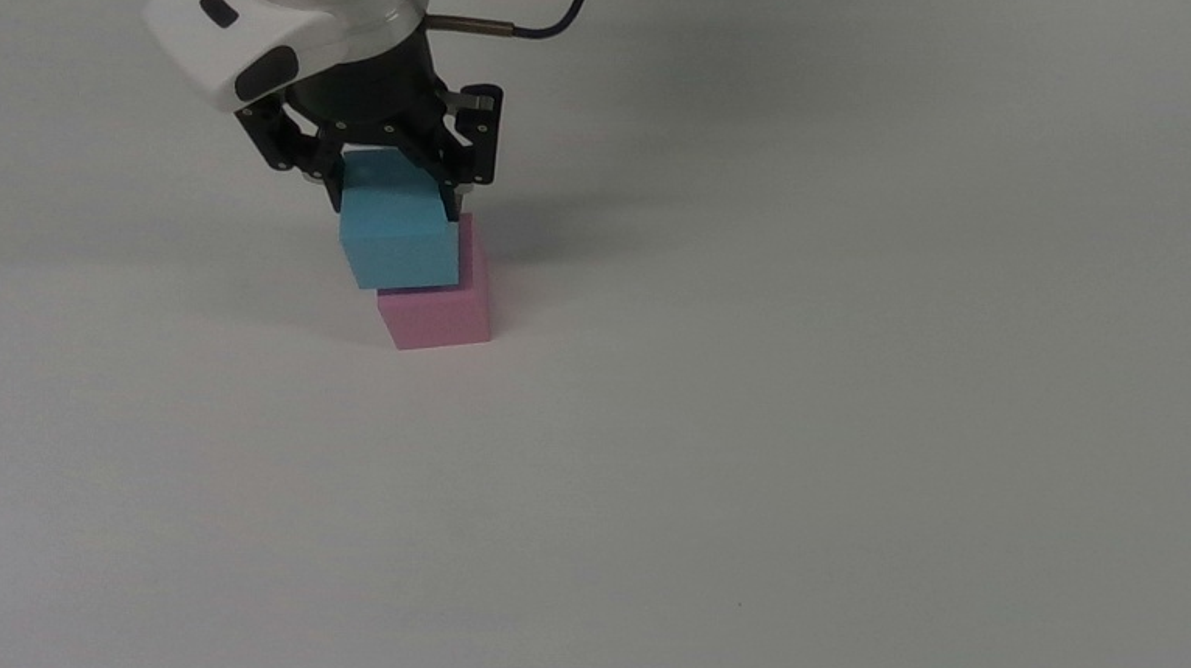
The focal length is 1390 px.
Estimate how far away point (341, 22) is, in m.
0.64
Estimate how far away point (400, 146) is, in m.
0.76
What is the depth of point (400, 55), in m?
0.69
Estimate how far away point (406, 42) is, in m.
0.69
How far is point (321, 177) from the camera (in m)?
0.81
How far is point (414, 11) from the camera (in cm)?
66.6
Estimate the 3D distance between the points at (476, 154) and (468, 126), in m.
0.02
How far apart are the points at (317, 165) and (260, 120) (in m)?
0.04
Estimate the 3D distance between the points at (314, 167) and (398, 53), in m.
0.13
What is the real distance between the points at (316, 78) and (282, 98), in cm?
7.6
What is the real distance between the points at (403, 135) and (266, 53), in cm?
12.8
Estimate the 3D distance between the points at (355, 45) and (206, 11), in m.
0.07
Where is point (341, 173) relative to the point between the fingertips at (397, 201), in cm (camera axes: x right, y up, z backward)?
-2.8, 1.4, 1.7
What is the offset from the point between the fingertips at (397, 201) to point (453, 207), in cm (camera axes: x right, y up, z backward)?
3.6, -0.5, 0.9
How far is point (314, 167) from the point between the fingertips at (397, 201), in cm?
6.2
